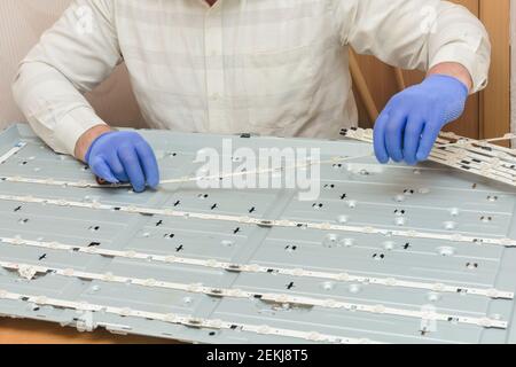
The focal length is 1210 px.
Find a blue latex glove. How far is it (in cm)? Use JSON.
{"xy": [417, 118], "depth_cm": 170.4}
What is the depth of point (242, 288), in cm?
154.0
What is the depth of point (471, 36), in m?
1.84
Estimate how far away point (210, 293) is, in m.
1.54
